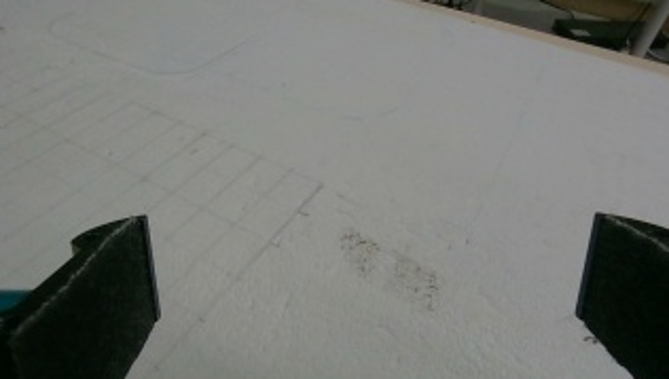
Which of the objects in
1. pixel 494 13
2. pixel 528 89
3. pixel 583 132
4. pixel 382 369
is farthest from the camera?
pixel 494 13

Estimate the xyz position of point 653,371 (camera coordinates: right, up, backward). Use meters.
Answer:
(0.049, -0.028, -0.071)

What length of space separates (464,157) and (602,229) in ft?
0.620

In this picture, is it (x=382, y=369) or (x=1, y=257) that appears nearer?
(x=382, y=369)

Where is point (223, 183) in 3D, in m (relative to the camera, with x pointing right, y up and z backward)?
(-0.057, 0.003, -0.233)

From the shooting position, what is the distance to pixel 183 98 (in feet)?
0.949

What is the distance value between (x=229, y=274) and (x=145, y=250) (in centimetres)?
10.9

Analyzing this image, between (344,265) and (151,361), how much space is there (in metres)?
0.086

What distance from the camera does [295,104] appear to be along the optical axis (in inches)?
11.57

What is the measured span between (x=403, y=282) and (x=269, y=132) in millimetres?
123

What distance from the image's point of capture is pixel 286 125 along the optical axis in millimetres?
276

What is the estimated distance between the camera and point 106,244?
73 mm

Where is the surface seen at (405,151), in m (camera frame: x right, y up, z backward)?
(0.040, 0.021, -0.266)

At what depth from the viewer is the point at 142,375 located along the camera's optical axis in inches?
6.08

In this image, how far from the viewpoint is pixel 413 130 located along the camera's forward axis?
283 mm

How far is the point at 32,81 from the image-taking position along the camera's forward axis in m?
0.291

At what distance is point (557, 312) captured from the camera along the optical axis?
0.191 meters

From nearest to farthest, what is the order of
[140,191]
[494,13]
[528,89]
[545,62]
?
[140,191] < [528,89] < [545,62] < [494,13]

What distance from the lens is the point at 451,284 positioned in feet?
0.646

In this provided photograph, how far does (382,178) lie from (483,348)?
0.102 metres

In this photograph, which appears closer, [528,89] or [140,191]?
[140,191]

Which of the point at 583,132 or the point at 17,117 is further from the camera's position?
the point at 583,132

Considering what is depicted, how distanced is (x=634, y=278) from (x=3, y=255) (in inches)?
8.71
